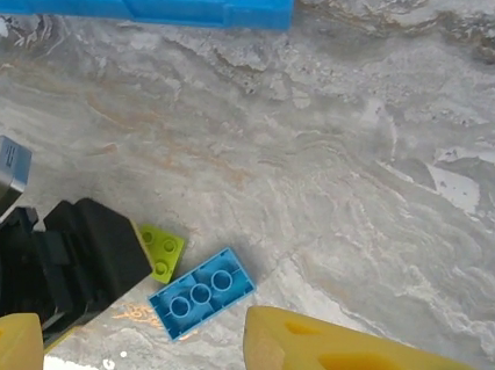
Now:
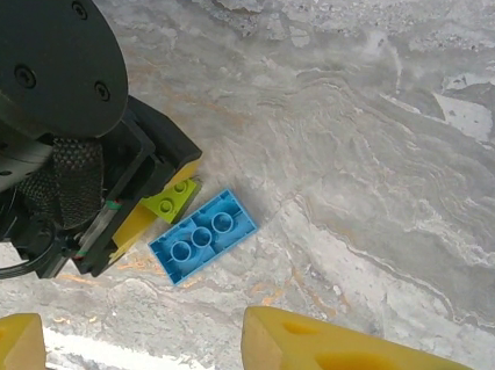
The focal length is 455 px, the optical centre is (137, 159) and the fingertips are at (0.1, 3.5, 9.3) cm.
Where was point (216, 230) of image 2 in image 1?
[215, 288]
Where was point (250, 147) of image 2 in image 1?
[249, 204]
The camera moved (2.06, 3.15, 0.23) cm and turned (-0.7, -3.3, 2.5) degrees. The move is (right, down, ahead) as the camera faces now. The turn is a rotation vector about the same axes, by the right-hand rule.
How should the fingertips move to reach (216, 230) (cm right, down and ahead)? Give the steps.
In image 1: (215, 288)
Lens distortion: small
Without the rotation = (215, 288) rotated by (0.7, 3.3, -2.5) degrees = (247, 279)
Shift in y = 279 - 230 = 49 px
Pixels from centre = 279 - 159 = 120 px
Depth = (focal length × move down - pixels from centre × move ahead) / shift = (455 × 3.15 - 120 × 0.23) / 49 = (1433.25 - 27.6) / 49 = 1405.65 / 49 = 28.7 cm
Right of the camera = (x - centre x) × depth / focal length = (216 - 137) × 28.7 / 455 = 5.0 cm
Down from the camera = (y - centre y) × depth / focal length = (230 - 159) × 28.7 / 455 = 4.5 cm
From the fingertips = (right, down, depth) - fingertips = (5.0, 4.5, 28.7) - (0.1, 3.5, 9.3) = (4.9, 1.0, 19.4) cm
Is that point where the fingertips would close? no
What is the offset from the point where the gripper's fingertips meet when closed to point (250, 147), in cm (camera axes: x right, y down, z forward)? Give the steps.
In image 1: (249, 204)
Lens distortion: small
Without the rotation = (249, 204) rotated by (0.7, 3.3, -2.5) degrees = (279, 193)
Shift in y = 193 - 147 = 46 px
Pixels from centre = 193 - 159 = 34 px
Depth = (focal length × move down - pixels from centre × move ahead) / shift = (455 × 3.15 - 34 × 0.23) / 46 = (1433.25 - 7.82) / 46 = 1425.43 / 46 = 31.0 cm
Right of the camera = (x - centre x) × depth / focal length = (250 - 137) × 31.0 / 455 = 7.7 cm
Down from the camera = (y - centre y) × depth / focal length = (147 - 159) × 31.0 / 455 = -0.8 cm
From the fingertips = (right, down, depth) - fingertips = (7.7, -0.8, 31.0) - (0.1, 3.5, 9.3) = (7.6, -4.3, 21.7) cm
Is that point where the fingertips would close? no
